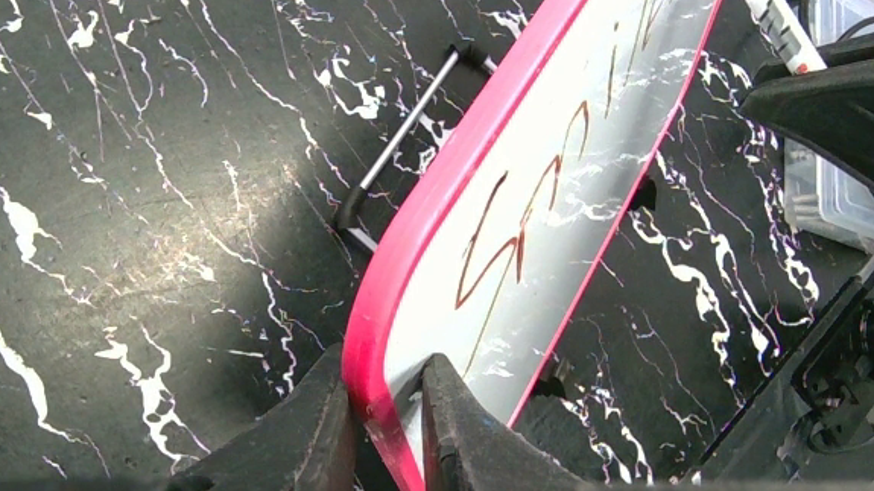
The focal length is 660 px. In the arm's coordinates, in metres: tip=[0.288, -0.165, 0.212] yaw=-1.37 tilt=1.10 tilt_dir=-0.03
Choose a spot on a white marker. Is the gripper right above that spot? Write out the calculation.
White marker: at (769, 8)
Going straight down, the gripper lands at: (226, 381)
Error right in the picture ≈ 0.149 m
Error up in the picture ≈ 0.128 m
Picture right, in the arm's axes = (cos(yaw), sin(yaw)) = (cos(-1.37), sin(-1.37)) = (0.199, -0.980)
Picture up, in the arm's axes = (-sin(yaw), cos(yaw)) = (0.980, 0.199)
Move = error right * picture right + error up * picture up = 0.149 * (0.199, -0.980) + 0.128 * (0.980, 0.199) = (0.155, -0.121) m
Goal = tip + move = (0.288, -0.165) + (0.155, -0.121) = (0.443, -0.286) m
Length of the move = sqrt(0.155^2 + (-0.121)^2) = 0.197 m
Lined up (within 0.02 m)? 0.197 >= 0.02, so no
